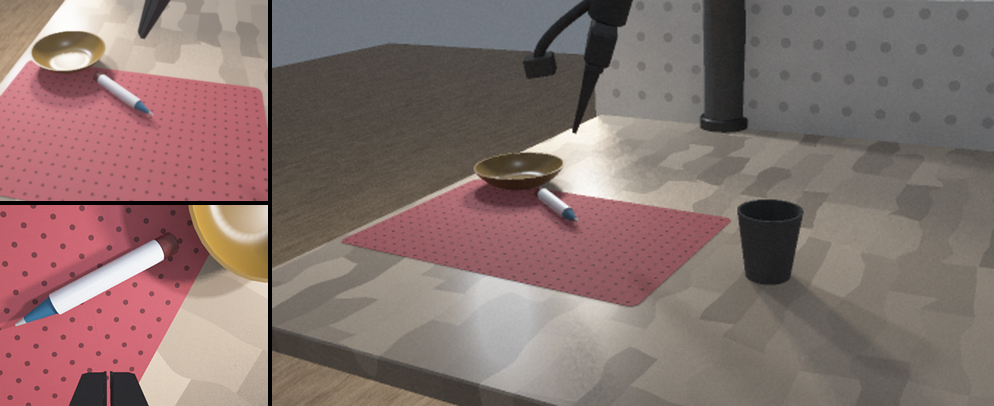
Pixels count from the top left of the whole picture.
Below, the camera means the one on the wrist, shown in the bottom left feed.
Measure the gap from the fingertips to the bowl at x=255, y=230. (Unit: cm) The gap is 18.3 centimetres.
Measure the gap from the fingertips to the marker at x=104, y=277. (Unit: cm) The gap is 9.9 centimetres.
